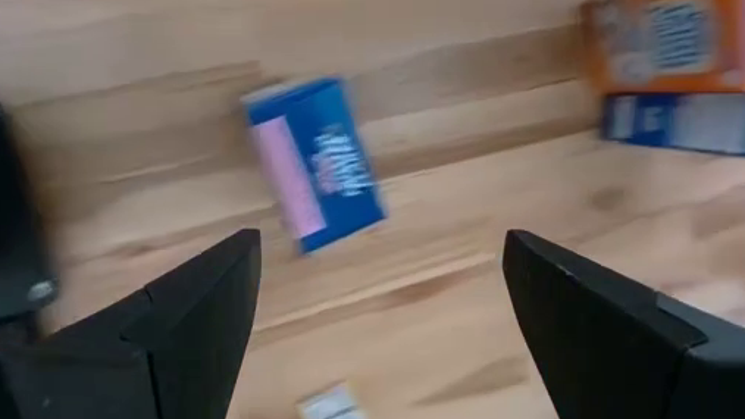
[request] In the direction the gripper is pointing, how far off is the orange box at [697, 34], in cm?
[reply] 21 centimetres
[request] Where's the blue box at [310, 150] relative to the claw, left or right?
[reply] left
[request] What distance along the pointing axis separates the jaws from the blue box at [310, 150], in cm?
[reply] 11 centimetres
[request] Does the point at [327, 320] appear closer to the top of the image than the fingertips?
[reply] no
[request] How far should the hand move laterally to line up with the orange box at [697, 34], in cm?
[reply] right: 21 centimetres
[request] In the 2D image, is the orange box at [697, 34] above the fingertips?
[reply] yes
